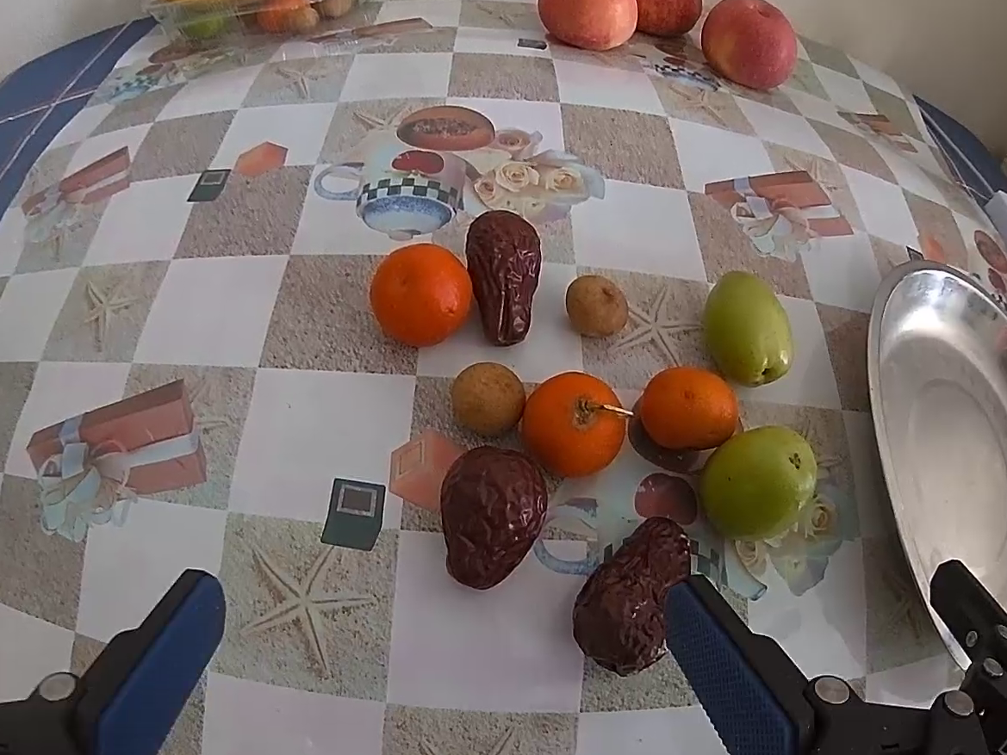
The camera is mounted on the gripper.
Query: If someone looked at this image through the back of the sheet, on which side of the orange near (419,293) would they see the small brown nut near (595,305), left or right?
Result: left
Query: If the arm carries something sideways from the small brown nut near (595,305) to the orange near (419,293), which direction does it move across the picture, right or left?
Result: left
